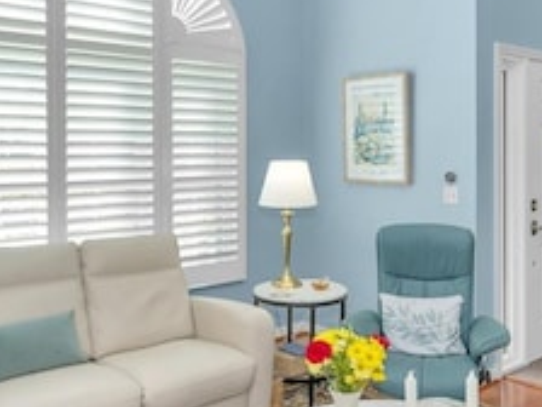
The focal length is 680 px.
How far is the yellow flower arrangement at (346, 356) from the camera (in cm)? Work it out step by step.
Edges: (304, 359), (387, 359)
Real size ≈ 26.5 cm
Size in the image = 387 - 304 = 83 px
Depth = focal length * real size / size in the image = 680 * 26.5 / 83 = 217.1 cm
